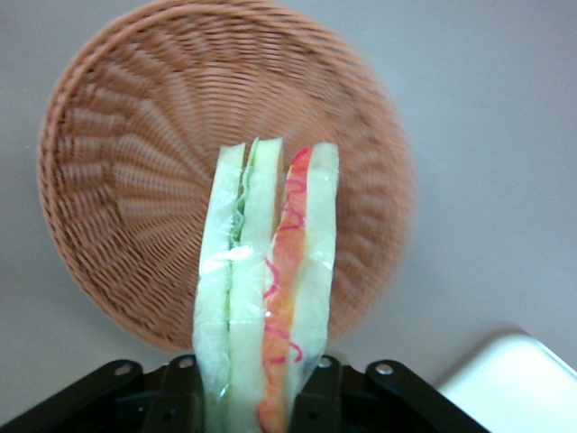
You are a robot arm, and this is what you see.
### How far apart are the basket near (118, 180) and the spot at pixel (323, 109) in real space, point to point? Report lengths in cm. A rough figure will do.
That's roughly 19 centimeters.

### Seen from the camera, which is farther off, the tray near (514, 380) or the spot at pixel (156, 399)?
I'd go with the tray near (514, 380).

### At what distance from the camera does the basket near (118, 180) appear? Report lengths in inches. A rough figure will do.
About 12 inches.

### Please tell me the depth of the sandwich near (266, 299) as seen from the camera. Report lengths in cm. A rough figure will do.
Roughly 12 centimeters.

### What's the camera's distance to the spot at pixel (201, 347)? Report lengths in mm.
Estimated at 114 millimeters.

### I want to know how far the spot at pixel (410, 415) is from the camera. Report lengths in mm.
93 millimeters or so.

